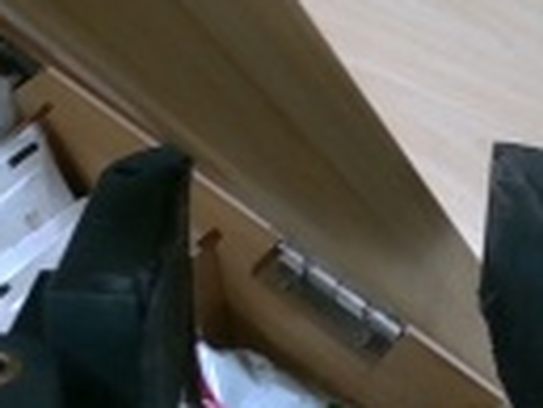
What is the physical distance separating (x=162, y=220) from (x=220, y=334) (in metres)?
0.168

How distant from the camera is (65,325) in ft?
0.232

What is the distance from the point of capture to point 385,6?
0.392m

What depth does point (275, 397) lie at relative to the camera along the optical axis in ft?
0.724

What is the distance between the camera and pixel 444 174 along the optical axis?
1.092ft

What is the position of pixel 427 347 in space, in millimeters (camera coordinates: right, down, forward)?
(35, 32, 207)

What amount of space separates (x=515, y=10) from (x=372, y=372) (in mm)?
227

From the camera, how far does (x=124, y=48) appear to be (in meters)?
0.064

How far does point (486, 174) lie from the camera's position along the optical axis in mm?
334

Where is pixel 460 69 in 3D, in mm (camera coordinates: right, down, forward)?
(76, -54, 366)

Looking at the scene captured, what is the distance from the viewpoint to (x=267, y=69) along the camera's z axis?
6.9 cm

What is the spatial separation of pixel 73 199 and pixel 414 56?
6.53 inches

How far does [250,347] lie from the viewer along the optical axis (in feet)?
0.801

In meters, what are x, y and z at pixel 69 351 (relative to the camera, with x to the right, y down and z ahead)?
(-0.016, 0.011, 0.071)

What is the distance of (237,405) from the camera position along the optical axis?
0.218 metres
